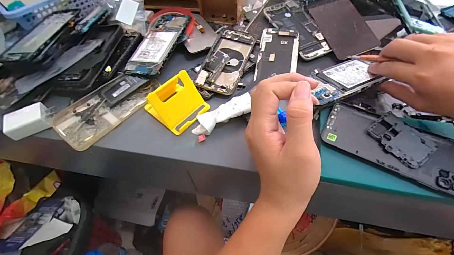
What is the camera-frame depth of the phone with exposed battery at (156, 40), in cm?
41.0
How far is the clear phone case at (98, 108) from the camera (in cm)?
36.1
